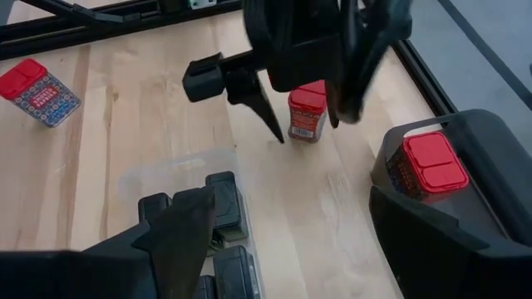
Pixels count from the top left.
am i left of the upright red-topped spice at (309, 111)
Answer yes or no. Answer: yes
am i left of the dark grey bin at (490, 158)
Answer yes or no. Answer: yes
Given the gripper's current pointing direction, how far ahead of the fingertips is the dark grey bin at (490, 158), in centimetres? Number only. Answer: 19.6
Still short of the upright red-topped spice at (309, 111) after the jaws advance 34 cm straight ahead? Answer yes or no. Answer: no
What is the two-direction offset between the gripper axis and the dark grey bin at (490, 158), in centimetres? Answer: right by 25.1 and down by 6.3
